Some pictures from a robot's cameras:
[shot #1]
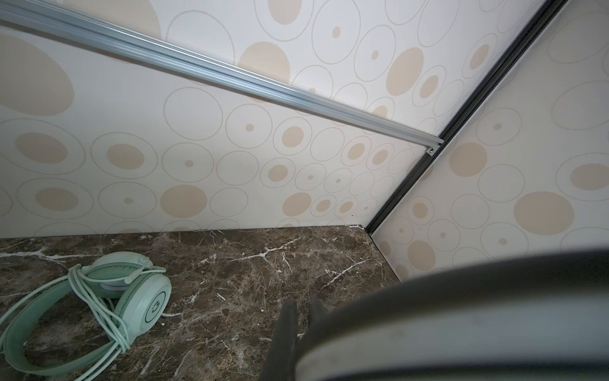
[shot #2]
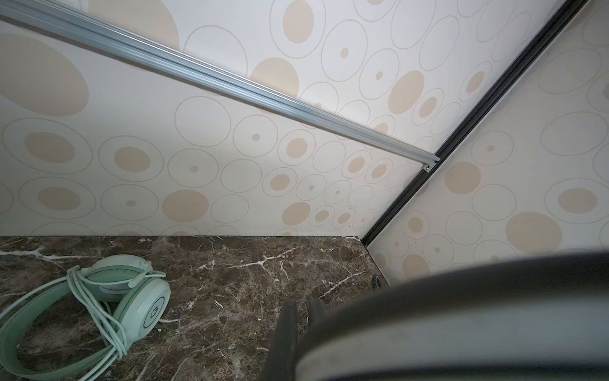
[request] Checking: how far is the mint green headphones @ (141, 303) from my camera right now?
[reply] Its depth is about 36.0 centimetres.
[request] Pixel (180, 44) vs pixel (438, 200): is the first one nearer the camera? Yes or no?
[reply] yes
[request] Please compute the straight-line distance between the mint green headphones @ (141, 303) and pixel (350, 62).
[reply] Best guess: 58.1 centimetres.
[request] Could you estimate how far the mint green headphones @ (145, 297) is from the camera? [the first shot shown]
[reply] The depth is 36.6 centimetres.
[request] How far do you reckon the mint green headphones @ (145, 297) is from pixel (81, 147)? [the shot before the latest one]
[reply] Just about 27.7 centimetres.
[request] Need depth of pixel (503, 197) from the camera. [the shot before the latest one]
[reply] 61.8 centimetres from the camera.
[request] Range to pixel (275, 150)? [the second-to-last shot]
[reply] I'd say 54.9 centimetres.
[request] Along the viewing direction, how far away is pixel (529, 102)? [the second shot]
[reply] It's 60.9 centimetres away.
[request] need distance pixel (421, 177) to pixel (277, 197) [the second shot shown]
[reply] About 56.4 centimetres.
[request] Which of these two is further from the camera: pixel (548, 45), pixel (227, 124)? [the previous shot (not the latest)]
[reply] Pixel (548, 45) is the more distant one.
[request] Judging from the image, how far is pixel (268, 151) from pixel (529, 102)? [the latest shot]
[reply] Approximately 75.4 centimetres.
